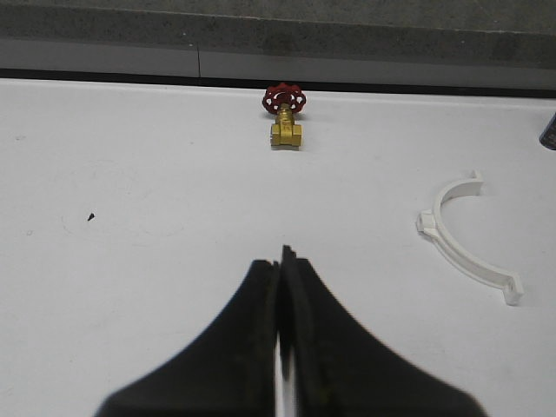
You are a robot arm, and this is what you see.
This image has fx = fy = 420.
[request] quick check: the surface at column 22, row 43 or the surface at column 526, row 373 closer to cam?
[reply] the surface at column 526, row 373
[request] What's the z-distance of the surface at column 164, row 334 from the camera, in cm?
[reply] 32.5 cm
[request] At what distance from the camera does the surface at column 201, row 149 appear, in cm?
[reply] 47.7 cm
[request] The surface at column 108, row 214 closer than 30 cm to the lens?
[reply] no
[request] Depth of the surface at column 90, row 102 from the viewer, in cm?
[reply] 52.2 cm
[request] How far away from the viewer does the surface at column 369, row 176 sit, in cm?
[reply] 46.5 cm
